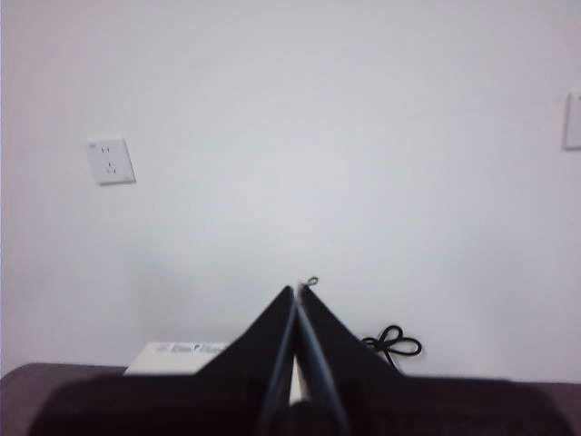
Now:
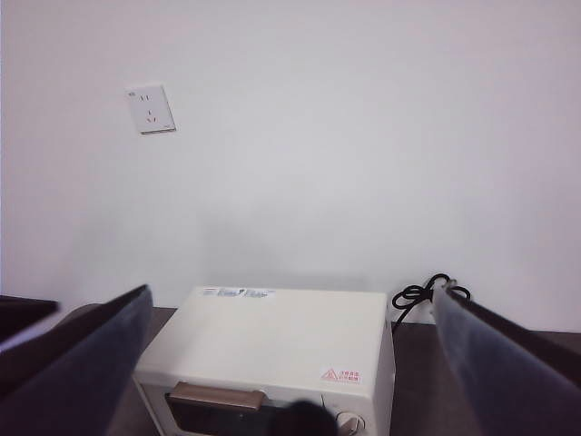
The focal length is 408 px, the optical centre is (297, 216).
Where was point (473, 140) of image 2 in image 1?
[418, 199]
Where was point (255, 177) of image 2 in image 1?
[214, 229]
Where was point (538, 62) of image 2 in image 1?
[472, 132]
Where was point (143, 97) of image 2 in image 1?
[104, 149]
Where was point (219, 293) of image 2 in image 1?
[173, 349]
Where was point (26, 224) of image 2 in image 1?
out of view
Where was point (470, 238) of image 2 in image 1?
[419, 290]
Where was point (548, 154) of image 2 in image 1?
[484, 213]
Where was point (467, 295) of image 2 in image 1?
[418, 346]
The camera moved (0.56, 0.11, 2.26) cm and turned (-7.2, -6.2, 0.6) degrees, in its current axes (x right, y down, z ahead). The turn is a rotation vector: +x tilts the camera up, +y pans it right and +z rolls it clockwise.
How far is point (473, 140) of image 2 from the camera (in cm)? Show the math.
Same point in image 1: (418, 199)
Lens distortion: small
Corrected for the turn = (418, 199) rotated by (7.2, 6.2, -0.6) degrees = (469, 144)
Parallax in x = 469 − 473 = -4 px, too small to triangulate
Estimated depth ≈ 67.3 cm
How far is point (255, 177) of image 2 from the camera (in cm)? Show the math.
Same point in image 1: (214, 229)
Lens distortion: small
Corrected for the turn = (214, 229) rotated by (7.2, 6.2, -0.6) degrees = (259, 178)
Parallax in x = 259 − 255 = 4 px, too small to triangulate
Estimated depth ≈ 80.5 cm
